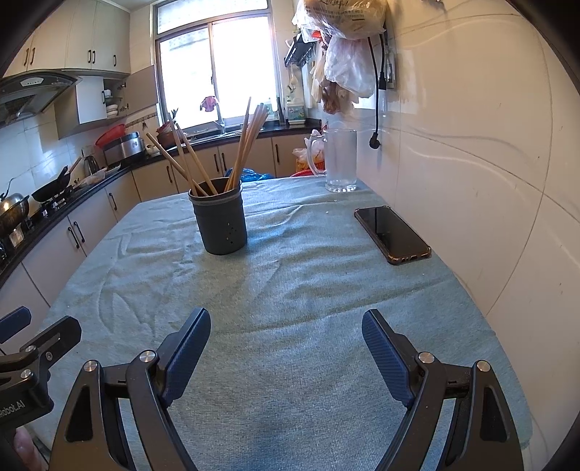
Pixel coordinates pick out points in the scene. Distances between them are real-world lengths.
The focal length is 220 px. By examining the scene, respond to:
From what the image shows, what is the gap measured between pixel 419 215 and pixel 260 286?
468mm

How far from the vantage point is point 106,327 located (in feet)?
0.709

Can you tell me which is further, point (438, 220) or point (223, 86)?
point (223, 86)

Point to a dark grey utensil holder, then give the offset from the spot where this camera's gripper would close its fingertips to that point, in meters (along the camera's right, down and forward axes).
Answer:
[220, 221], offset (-0.093, -0.076, 0.174)

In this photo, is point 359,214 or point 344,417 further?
point 359,214

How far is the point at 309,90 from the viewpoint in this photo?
127.5 cm

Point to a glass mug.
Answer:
(340, 165)

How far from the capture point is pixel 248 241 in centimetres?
36.2

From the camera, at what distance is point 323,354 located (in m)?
0.190

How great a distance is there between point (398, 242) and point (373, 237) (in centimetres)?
4.2

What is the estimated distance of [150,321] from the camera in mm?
230

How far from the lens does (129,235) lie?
1.398 ft

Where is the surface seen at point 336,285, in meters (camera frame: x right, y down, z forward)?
(0.062, 0.044, 0.265)

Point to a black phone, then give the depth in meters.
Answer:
(392, 234), 0.330 meters

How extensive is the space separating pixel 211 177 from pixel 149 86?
4.134 ft

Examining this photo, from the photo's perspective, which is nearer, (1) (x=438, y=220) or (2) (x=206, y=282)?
(2) (x=206, y=282)

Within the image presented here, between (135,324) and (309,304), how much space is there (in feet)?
0.731

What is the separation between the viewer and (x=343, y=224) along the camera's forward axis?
0.385 m

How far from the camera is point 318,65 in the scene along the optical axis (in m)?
0.740

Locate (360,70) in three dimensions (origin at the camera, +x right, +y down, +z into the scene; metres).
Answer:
(0.238, -0.573, 0.508)
